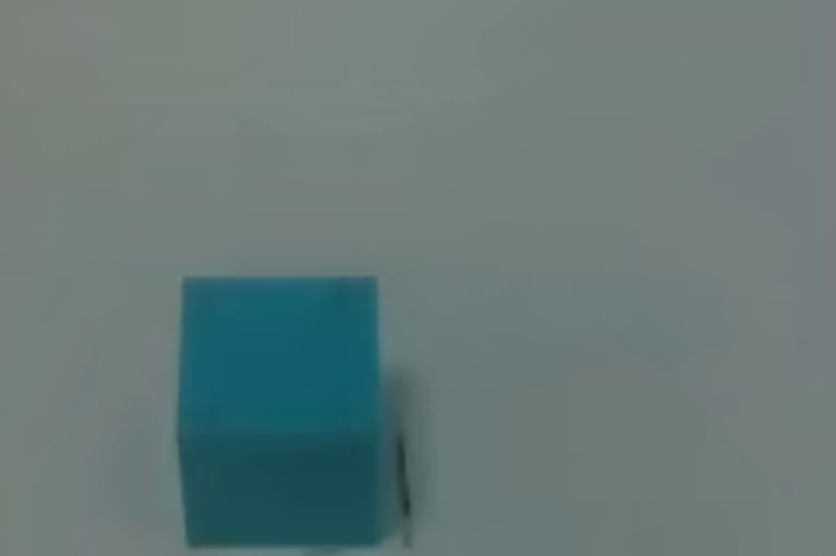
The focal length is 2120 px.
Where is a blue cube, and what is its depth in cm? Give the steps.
Pixel: (281, 393)
Endpoints: (281, 281), (281, 547)
Apparent size = 547 - 281 = 266 px
True size ≈ 5.5 cm
Depth = focal length * true size / apparent size = 2120 * 5.5 / 266 = 43.8 cm
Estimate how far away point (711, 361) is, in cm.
47.7
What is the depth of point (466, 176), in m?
0.512
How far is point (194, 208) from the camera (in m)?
0.504
